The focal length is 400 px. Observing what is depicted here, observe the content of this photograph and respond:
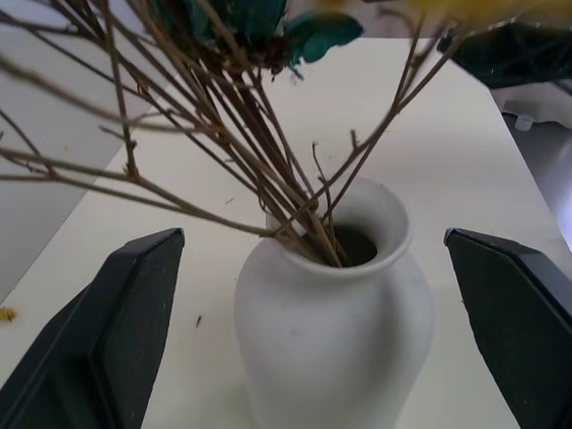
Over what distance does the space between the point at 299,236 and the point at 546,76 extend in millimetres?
94

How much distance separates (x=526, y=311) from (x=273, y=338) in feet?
0.279

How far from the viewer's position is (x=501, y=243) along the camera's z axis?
0.087 m

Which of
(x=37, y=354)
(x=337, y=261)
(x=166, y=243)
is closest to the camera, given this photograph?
(x=37, y=354)

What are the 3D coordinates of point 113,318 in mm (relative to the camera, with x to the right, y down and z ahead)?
(-28, 17, 63)

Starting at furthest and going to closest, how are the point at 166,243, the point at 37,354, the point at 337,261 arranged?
the point at 337,261 > the point at 166,243 > the point at 37,354

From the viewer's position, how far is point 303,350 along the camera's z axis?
13.5 cm

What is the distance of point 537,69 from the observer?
12.4 centimetres

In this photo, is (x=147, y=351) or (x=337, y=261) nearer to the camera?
(x=147, y=351)

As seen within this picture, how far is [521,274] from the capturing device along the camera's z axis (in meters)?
0.075

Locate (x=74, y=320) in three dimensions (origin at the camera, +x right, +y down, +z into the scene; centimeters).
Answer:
(-3.4, 1.7, 6.3)

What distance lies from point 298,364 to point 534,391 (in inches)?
3.15

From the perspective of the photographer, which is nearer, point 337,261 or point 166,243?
point 166,243

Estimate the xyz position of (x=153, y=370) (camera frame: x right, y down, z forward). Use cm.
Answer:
(-2.7, 3.1, 8.0)

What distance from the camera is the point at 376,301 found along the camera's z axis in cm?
13.3

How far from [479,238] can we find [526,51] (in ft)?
0.219

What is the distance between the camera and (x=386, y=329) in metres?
0.136

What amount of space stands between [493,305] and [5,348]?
284 millimetres

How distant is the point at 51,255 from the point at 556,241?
387 millimetres

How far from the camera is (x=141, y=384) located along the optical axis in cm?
7.3

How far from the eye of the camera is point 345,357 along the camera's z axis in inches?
5.30

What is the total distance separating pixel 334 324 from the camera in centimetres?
13.1
